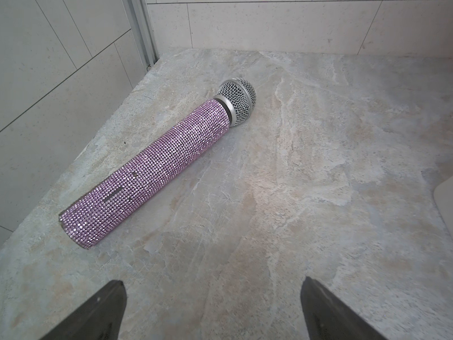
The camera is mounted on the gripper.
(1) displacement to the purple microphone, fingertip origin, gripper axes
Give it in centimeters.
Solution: The purple microphone is 5.4 centimeters left, 1.9 centimeters up and 10.0 centimeters forward.
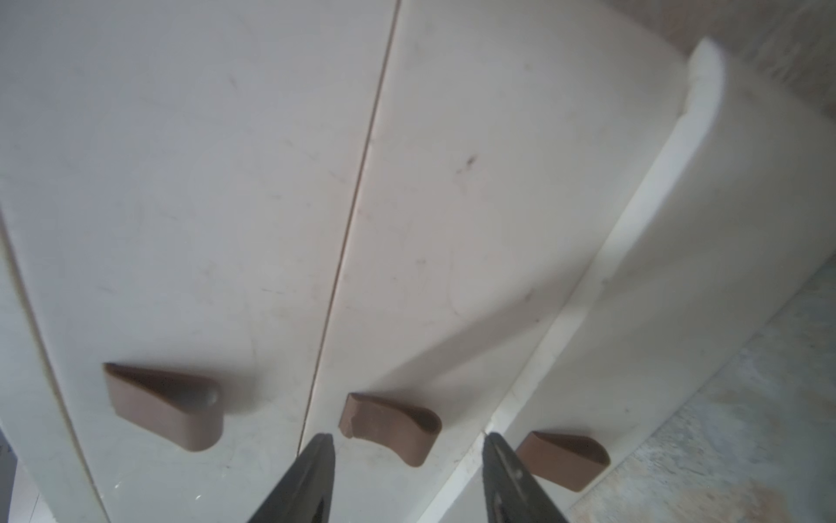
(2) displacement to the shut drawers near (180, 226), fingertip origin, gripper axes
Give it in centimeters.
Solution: The shut drawers near (180, 226) is 5.6 centimeters left, 6.6 centimeters up and 0.6 centimeters forward.
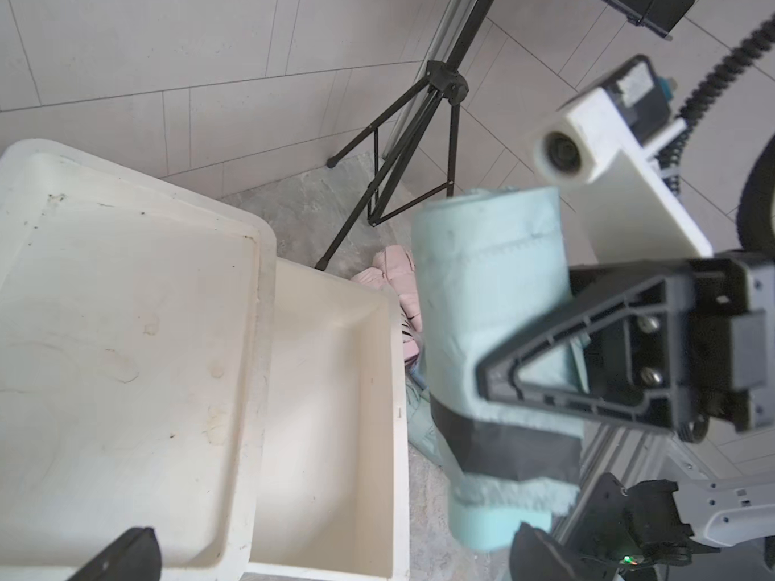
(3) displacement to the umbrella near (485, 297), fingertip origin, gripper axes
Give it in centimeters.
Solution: The umbrella near (485, 297) is 6.6 centimeters right, 2.2 centimeters up and 9.2 centimeters forward.
